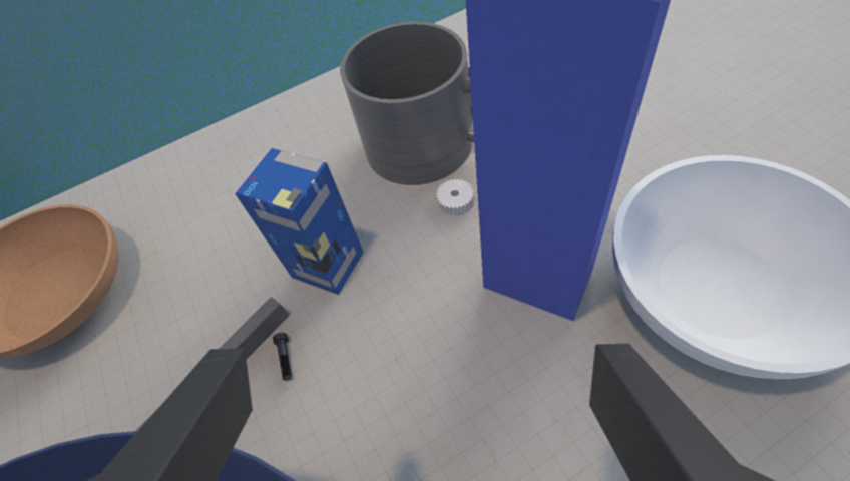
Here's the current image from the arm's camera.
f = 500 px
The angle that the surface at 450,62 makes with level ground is 90 degrees.
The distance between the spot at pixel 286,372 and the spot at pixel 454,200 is 15.5 cm.
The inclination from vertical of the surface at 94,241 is 52 degrees.
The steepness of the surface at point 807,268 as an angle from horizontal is 37 degrees.
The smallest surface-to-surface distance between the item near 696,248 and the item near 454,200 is 9.7 cm.
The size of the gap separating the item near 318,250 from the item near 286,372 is 3.7 cm.
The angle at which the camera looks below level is 55 degrees.
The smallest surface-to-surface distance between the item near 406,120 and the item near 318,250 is 6.3 cm.
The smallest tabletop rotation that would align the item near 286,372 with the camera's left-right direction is 72 degrees.
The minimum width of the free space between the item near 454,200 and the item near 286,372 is 13.2 cm.
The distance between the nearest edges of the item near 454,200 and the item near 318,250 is 6.1 cm.
